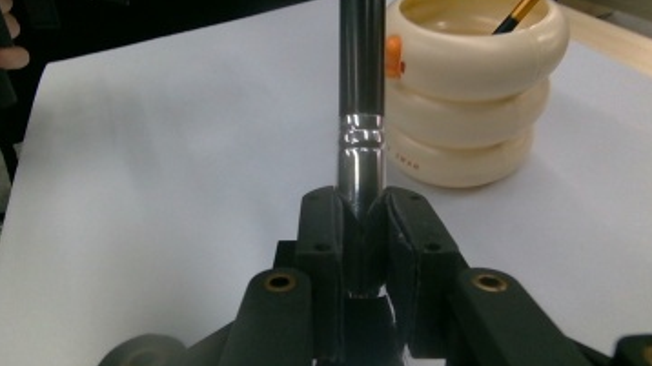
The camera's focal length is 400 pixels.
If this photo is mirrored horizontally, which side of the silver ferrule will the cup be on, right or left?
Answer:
Left
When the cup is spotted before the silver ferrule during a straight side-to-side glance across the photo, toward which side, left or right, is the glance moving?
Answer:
Left
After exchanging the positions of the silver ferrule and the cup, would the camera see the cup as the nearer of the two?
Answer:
Yes
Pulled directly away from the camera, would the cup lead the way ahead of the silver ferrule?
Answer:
Yes
